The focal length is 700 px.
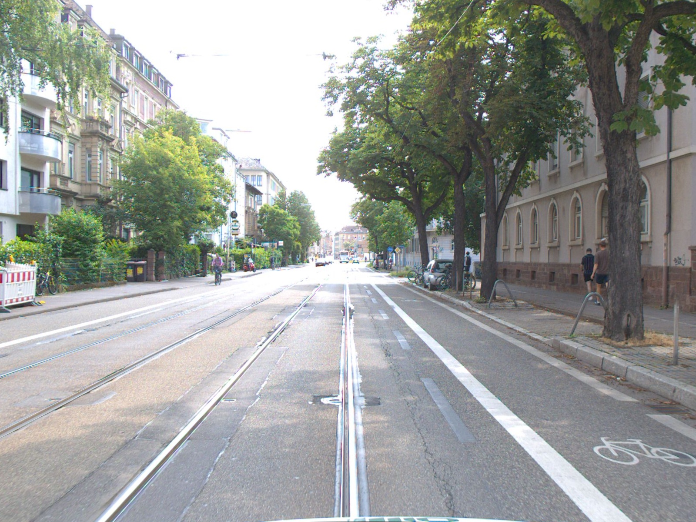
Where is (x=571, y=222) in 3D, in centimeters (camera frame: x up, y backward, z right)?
(146, -2801, 899)

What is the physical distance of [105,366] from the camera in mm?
10023

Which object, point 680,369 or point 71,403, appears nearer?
point 71,403

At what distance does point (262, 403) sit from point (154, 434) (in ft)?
4.96

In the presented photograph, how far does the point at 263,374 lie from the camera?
30.4ft

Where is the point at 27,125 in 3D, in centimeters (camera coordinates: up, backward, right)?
(727, -3992, -1800)

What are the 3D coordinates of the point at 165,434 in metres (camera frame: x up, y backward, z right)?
(-1.45, -6.23, -1.60)

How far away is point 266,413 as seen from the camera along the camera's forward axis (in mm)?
7007

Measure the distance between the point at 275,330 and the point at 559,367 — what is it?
6542 mm

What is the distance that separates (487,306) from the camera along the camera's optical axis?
2196 centimetres

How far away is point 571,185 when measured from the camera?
27.9 meters

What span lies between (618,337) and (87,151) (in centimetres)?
4101

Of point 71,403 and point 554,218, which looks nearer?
point 71,403

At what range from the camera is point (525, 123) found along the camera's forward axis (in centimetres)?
2269

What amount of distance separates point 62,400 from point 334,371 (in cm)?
345

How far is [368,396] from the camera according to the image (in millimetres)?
7844

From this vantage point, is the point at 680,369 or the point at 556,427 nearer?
the point at 556,427

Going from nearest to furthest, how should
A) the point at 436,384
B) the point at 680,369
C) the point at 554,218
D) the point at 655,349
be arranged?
the point at 436,384 → the point at 680,369 → the point at 655,349 → the point at 554,218

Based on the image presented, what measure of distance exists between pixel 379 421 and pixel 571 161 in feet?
77.1

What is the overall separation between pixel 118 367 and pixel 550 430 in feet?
20.1

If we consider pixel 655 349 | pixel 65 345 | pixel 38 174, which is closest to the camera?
pixel 655 349

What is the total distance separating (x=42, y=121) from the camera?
3968 centimetres

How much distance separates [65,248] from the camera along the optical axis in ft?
98.6
